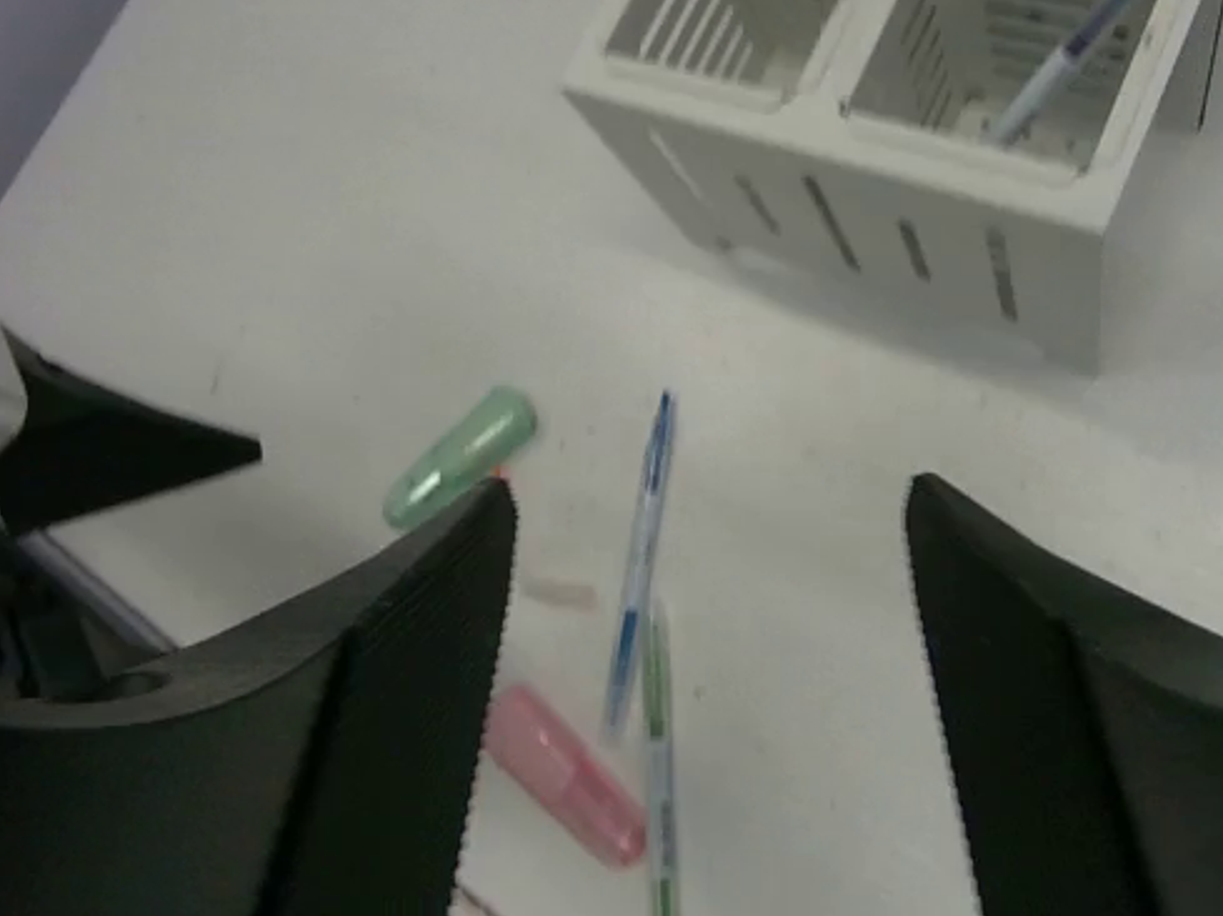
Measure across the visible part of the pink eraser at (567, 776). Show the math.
True size ≈ 2.8 cm
Opposite edges: (541, 803), (592, 752)
Apparent size = √((592 - 541)² + (803 - 752)²) = 72 px
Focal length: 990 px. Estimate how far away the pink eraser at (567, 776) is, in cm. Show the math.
Distance from the camera = focal length · true size / apparent size = 990 · 2.8 / 72 = 38.5 cm
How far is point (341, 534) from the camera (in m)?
0.47
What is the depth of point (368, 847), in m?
0.08
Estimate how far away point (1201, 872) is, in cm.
6.3
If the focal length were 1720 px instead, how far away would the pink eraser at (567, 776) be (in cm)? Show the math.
Distance from the camera = focal length · true size / apparent size = 1720 · 2.8 / 72 = 66.9 cm
